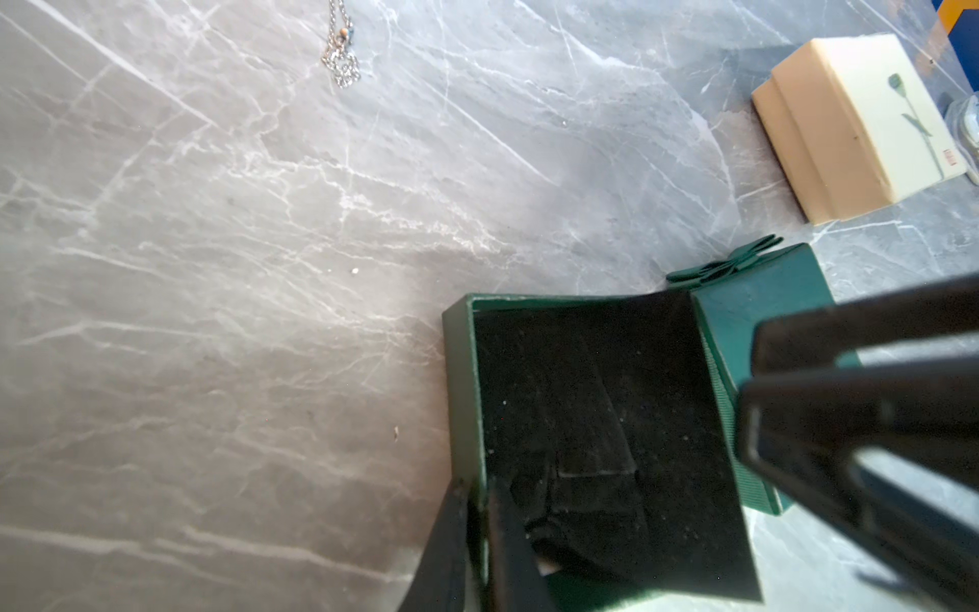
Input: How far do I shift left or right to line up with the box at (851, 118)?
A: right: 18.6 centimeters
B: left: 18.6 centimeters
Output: A: right: 18.6 centimeters
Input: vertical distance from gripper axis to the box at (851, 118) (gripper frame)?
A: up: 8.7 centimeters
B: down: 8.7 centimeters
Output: A: up: 8.7 centimeters
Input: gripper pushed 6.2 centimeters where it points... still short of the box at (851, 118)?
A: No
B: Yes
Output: B: Yes
